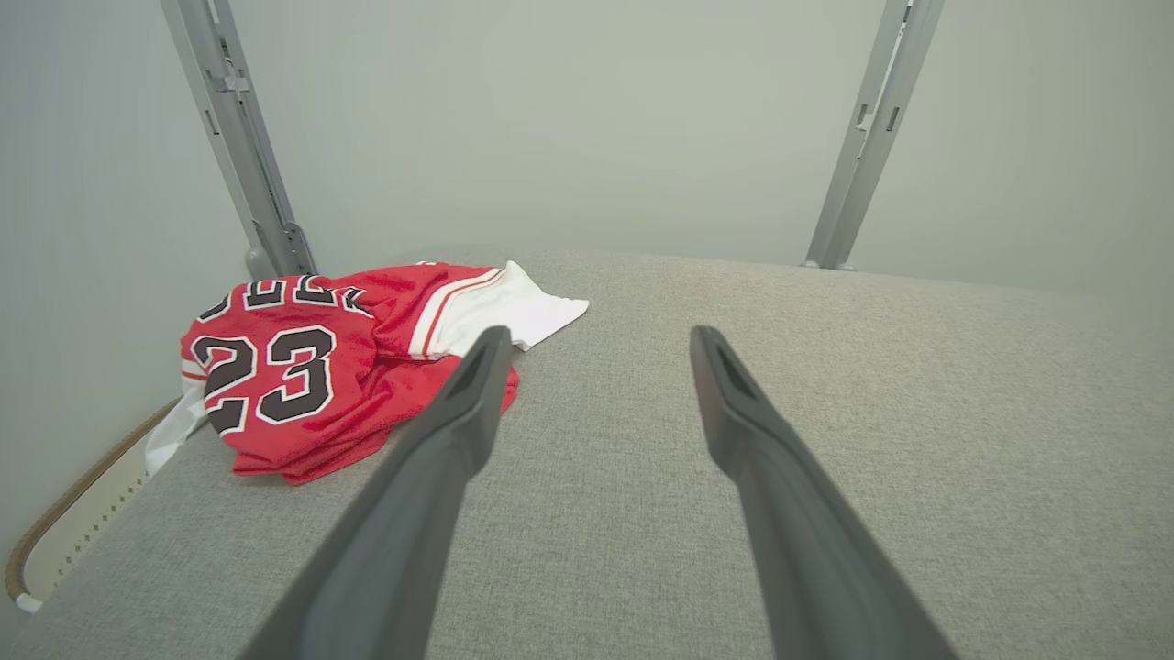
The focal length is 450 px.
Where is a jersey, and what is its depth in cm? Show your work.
Pixel: (319, 356)
Edge pixels: (210, 422), (485, 267)
Size in the image = √((485 - 210)² + (422 - 267)²) = 316 px
True size ≈ 22.9 cm
Distance from the camera = focal length × true size / size in the image = 450 × 22.9 / 316 = 32.6 cm
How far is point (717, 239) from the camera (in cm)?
79.9
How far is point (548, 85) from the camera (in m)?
0.689
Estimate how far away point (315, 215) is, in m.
0.854
